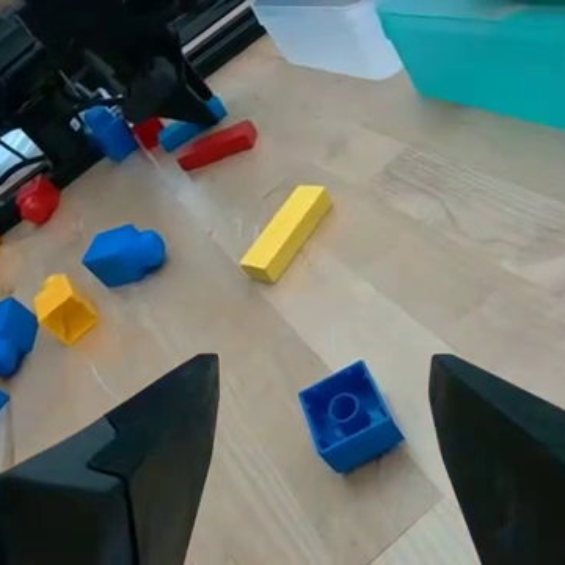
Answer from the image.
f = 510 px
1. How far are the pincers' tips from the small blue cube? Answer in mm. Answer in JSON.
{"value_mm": 113}
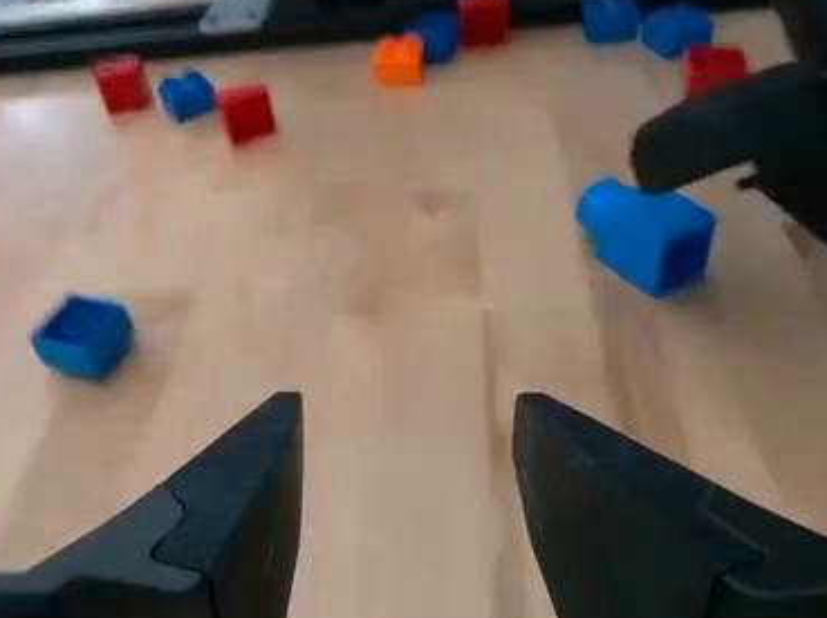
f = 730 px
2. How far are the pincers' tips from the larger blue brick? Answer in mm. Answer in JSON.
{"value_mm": 235}
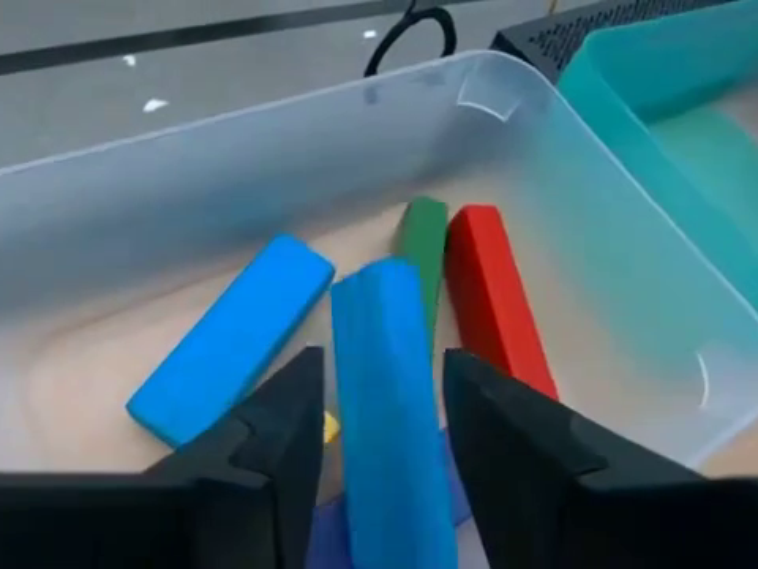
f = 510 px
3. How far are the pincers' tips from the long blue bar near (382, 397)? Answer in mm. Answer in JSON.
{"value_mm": 12}
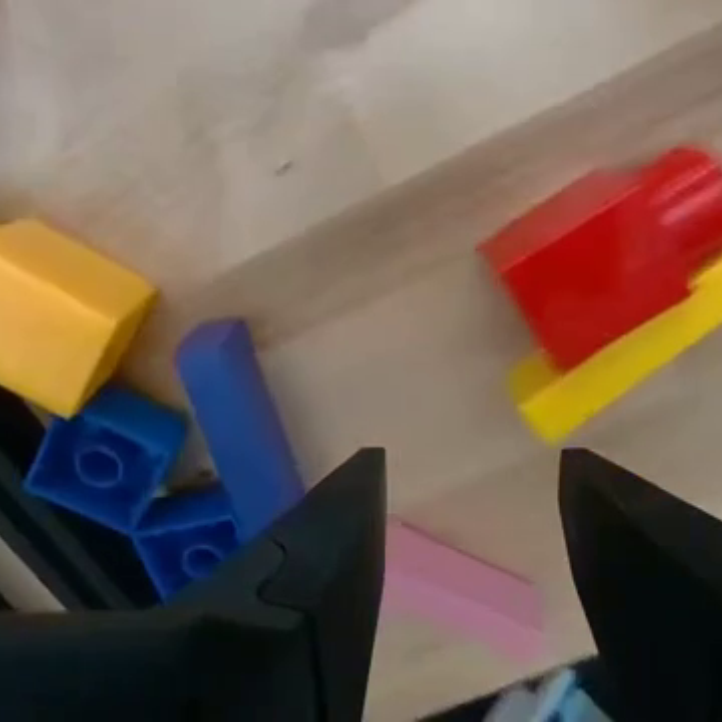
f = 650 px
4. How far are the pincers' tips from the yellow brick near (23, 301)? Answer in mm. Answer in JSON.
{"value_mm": 116}
